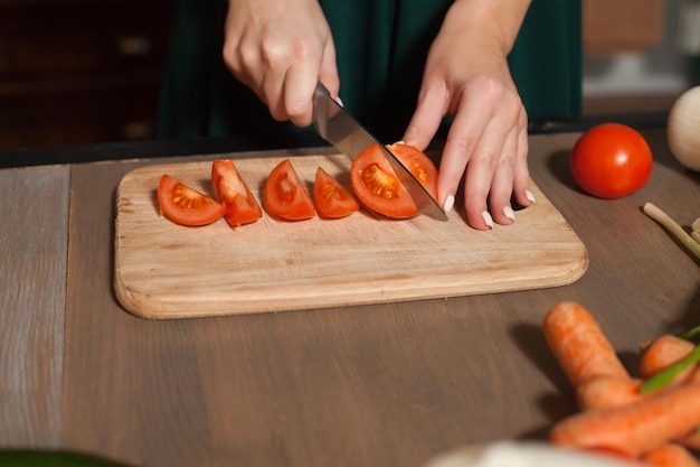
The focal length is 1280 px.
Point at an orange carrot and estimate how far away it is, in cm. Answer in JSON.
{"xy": [580, 345], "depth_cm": 84.9}
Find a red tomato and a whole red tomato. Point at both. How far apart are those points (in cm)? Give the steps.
Red tomato: at (386, 180), depth ~ 102.7 cm
Whole red tomato: at (611, 161), depth ~ 106.0 cm
Offset in the image plane ~ 18.8 cm
Depth offset = 106.0 - 102.7 = 3.3 cm
Total distance = sqrt(offset in the image plane**2 + depth offset**2) = sqrt(18.8**2 + 3.3**2) = 19.1 cm
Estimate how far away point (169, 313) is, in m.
0.92
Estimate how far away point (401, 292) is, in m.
0.95
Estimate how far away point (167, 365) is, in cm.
88.4
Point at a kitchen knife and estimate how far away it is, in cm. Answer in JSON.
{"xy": [360, 140], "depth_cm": 105.8}
